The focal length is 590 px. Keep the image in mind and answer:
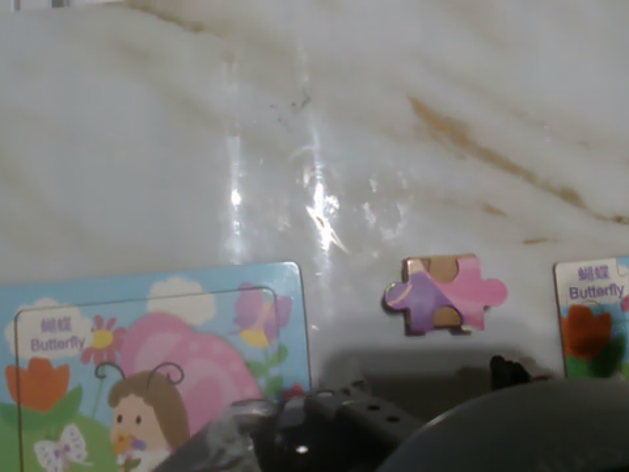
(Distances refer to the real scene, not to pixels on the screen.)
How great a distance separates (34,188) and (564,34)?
0.882 feet

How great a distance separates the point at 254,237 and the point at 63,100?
0.382 ft

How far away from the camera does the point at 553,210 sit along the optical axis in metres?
0.28

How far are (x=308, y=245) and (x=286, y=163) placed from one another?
0.04 metres

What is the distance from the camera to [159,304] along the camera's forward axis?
11.13 inches

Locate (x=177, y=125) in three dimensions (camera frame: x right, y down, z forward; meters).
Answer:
(-0.067, -0.054, 0.293)

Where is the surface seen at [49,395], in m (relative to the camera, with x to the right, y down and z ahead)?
(-0.124, 0.074, 0.279)

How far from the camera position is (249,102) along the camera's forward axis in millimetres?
293

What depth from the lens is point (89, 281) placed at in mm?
283

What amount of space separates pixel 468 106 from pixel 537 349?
121mm

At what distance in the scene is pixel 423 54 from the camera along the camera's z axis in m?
0.29

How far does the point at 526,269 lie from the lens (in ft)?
0.92

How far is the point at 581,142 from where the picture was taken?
0.29 m

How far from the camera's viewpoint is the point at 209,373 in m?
0.28

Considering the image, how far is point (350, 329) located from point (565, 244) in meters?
0.11

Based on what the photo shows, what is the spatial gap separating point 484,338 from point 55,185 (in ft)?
0.72

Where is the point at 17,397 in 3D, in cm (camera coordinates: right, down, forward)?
(-13.8, 7.5, 28.0)

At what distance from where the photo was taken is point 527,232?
283 millimetres
